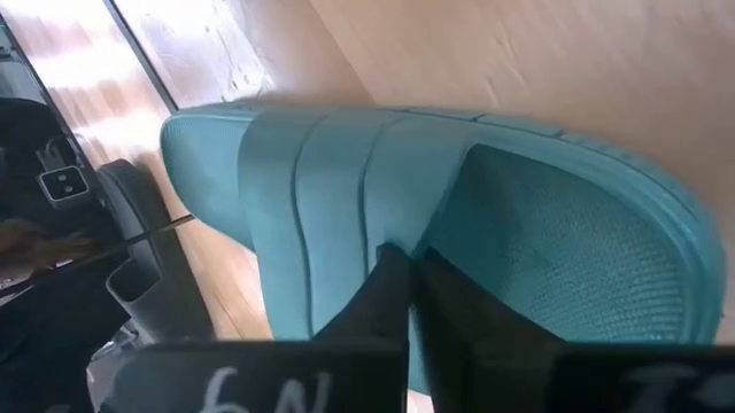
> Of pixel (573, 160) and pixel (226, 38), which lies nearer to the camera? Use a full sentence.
In the comparison between pixel (573, 160) and pixel (226, 38), the closer to the camera is pixel (573, 160).
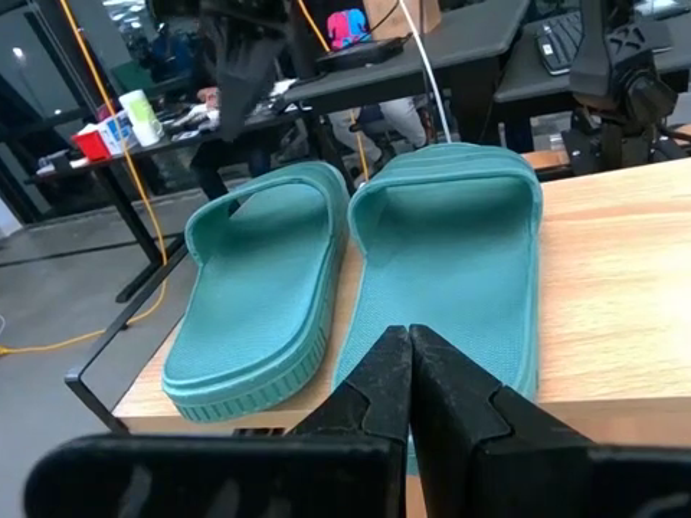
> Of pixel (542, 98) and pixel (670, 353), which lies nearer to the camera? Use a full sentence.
In the comparison between pixel (542, 98) and pixel (670, 353), the closer to the camera is pixel (670, 353).
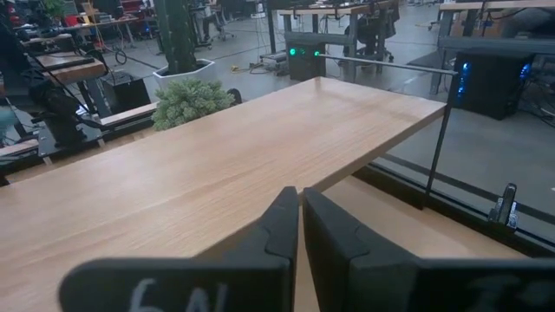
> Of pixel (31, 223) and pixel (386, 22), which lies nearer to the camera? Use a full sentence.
In the comparison between pixel (31, 223) and pixel (386, 22), the closer to the camera is pixel (31, 223).
